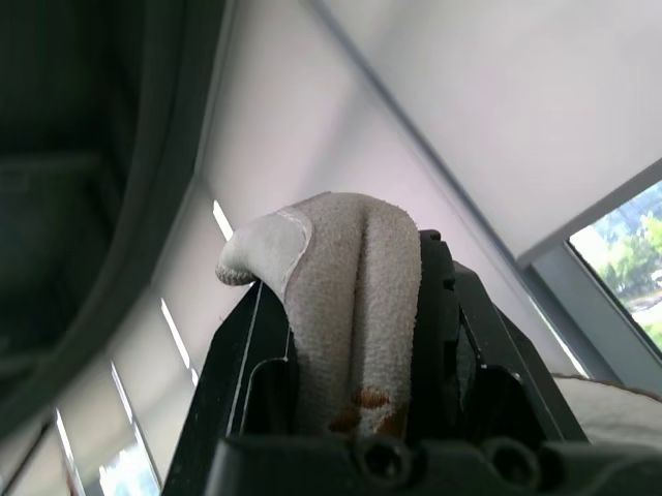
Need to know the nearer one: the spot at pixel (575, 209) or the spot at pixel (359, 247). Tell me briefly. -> The closer one is the spot at pixel (359, 247).
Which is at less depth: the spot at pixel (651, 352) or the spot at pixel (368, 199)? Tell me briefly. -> Looks like the spot at pixel (368, 199).
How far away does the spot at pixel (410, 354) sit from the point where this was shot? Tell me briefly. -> The depth is 6.3cm.
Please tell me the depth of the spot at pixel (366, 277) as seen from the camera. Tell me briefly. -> Looks like 6.6cm.
